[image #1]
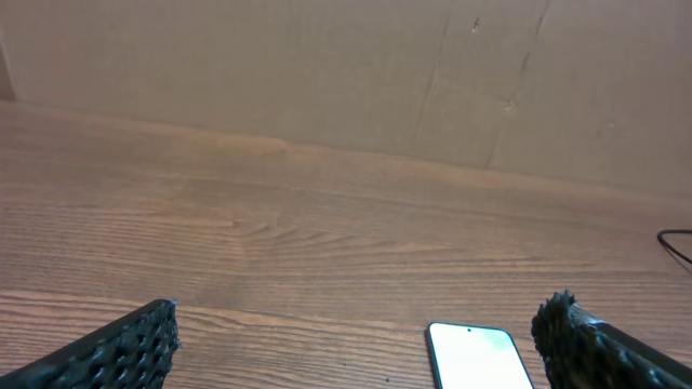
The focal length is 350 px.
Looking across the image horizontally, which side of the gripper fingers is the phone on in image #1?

right

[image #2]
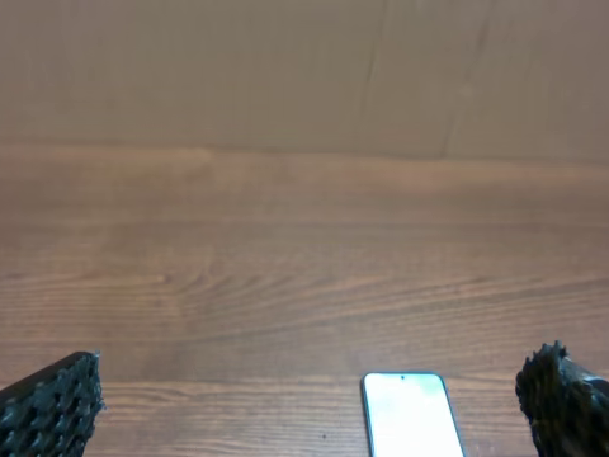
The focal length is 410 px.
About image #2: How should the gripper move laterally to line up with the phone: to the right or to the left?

right

